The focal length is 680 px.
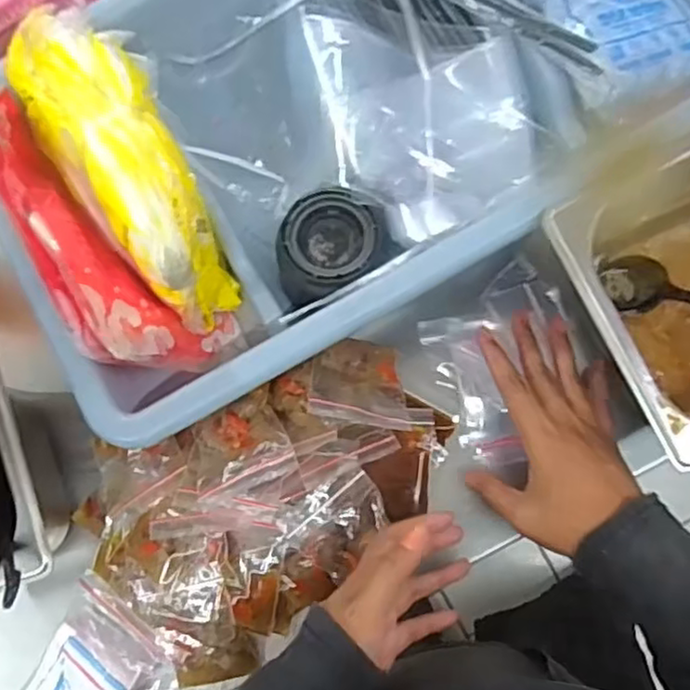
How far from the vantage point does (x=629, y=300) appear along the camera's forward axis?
497 mm

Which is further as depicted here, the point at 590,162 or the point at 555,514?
the point at 590,162

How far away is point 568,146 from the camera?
49.4 cm

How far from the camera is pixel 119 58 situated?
427 millimetres

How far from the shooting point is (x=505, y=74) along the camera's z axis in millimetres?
520

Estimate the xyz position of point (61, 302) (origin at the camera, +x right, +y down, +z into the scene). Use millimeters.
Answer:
(-180, -23, 441)

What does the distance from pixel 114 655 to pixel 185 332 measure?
239mm

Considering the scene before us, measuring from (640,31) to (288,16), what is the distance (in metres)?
0.238

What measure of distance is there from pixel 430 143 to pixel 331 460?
0.230 m

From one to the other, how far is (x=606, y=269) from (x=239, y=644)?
1.228ft

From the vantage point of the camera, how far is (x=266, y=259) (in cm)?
50.4

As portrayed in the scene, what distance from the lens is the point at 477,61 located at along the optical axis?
526 mm

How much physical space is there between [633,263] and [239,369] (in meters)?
0.281

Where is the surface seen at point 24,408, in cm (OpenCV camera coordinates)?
(-25.5, 5.4, 53.7)

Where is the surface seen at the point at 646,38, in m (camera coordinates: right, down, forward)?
(0.198, -0.194, 0.499)

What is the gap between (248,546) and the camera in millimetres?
461

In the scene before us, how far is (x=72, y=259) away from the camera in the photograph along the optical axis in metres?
0.439

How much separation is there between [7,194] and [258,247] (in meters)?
0.163

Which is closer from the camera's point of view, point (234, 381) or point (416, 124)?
point (234, 381)

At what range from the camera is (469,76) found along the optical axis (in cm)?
52.4
